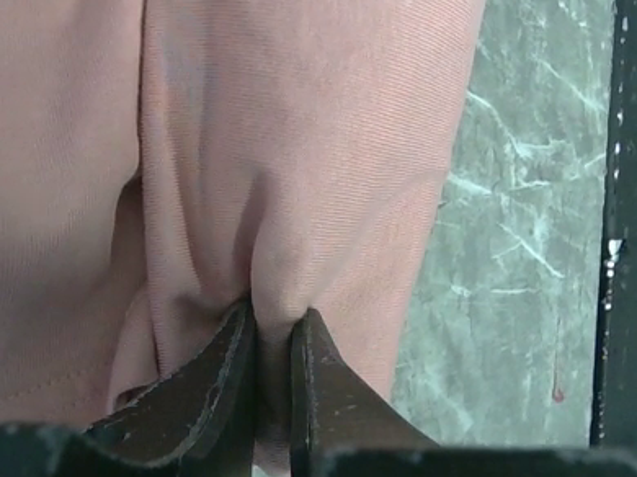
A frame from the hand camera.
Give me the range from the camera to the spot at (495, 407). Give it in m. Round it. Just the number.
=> 0.25
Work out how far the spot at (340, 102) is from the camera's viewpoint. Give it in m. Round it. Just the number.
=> 0.13
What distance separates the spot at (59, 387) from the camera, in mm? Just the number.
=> 137
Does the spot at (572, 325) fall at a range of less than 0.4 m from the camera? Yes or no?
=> yes
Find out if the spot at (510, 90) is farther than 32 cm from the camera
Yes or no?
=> no
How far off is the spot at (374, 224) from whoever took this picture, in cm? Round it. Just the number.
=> 14
